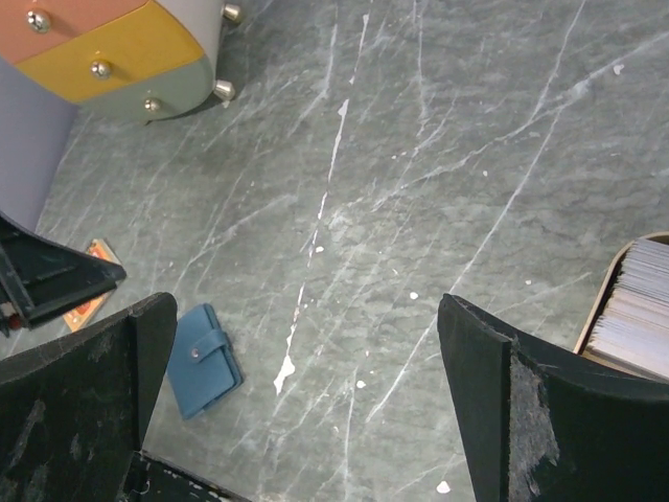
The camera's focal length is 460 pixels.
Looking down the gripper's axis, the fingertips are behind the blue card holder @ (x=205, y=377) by 12 cm.
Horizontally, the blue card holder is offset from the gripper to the left.
